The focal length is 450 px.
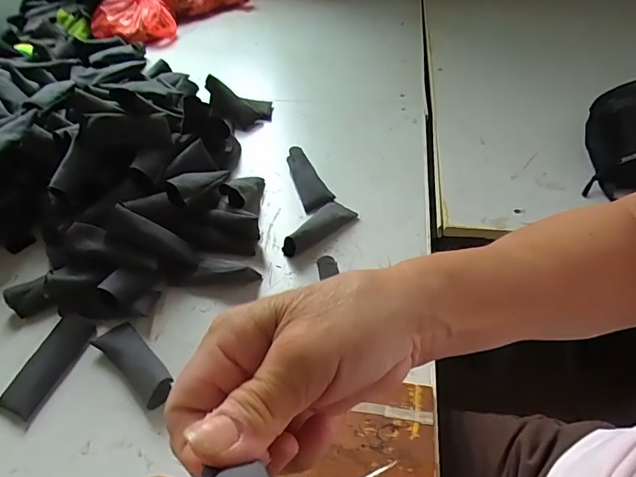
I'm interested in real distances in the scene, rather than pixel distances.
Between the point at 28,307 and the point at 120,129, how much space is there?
0.230 m

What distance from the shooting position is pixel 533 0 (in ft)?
3.229

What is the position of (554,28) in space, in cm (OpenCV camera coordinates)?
(52.6, -46.6, 100.1)

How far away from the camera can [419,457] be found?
1.241 feet

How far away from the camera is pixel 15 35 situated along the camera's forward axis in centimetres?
92.0

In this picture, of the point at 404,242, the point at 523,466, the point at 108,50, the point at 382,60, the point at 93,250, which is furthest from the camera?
the point at 382,60

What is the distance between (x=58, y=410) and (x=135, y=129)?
321 millimetres

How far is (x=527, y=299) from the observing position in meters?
0.229

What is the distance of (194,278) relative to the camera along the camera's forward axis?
0.526m

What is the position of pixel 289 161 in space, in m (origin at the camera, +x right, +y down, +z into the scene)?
(-0.042, -0.112, 0.658)

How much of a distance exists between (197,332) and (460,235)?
337mm

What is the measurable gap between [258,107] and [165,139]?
0.772ft

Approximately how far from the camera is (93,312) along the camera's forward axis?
49.9 centimetres

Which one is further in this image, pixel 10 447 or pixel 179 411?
pixel 10 447

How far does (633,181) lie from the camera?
0.576m

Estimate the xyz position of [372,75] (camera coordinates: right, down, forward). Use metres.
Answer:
(0.130, -0.392, 1.080)

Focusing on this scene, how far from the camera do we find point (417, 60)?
1.022m

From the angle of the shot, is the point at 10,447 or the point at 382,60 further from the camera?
the point at 382,60

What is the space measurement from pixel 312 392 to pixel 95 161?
475mm

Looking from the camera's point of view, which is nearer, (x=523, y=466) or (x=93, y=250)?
(x=523, y=466)

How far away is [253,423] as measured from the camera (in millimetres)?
155

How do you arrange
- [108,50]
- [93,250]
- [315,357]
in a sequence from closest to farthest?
[315,357] → [93,250] → [108,50]

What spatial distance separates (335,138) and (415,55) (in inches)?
18.30
